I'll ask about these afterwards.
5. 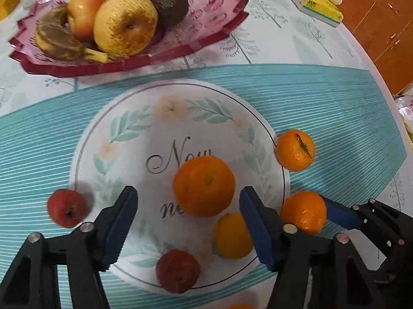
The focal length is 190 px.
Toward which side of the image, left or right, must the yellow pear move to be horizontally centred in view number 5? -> Right.
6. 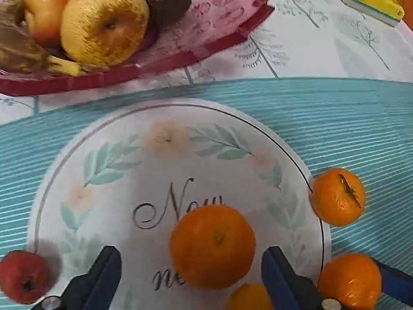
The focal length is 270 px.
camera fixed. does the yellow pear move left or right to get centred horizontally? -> Right.
